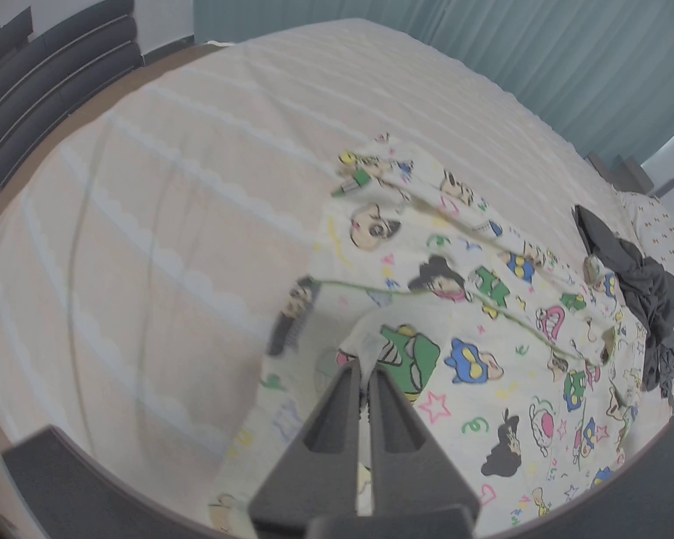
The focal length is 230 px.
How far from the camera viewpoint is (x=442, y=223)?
20.3cm

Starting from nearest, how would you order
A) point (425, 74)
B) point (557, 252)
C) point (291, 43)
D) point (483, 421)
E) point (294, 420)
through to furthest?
1. point (294, 420)
2. point (483, 421)
3. point (557, 252)
4. point (291, 43)
5. point (425, 74)

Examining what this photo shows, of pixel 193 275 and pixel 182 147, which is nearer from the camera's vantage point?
pixel 193 275

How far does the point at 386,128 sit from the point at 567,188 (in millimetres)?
526

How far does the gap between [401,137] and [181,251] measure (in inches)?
11.13

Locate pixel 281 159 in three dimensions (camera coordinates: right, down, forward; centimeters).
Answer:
(-5.7, -10.7, 20.5)

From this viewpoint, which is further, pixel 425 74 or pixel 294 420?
pixel 425 74

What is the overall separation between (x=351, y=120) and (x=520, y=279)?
0.915 feet

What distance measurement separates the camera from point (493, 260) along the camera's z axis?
0.20 metres

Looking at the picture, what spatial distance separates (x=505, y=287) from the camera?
0.19 m

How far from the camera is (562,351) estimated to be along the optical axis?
172mm

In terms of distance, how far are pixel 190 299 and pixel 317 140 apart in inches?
7.77

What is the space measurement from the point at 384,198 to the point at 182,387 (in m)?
0.20

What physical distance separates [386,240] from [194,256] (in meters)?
0.15

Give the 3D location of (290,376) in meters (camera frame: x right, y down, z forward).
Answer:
(-0.028, 0.064, 0.129)

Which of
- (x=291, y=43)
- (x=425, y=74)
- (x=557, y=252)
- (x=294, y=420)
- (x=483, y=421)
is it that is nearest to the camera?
(x=294, y=420)

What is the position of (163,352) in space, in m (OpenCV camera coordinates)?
(-0.112, 0.055, 0.124)

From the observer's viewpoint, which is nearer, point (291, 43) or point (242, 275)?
point (242, 275)

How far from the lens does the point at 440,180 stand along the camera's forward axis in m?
0.20

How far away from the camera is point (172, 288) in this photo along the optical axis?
140 millimetres

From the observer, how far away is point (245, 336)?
0.460 feet

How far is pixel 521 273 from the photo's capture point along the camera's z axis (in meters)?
0.20

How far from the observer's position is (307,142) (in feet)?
0.73
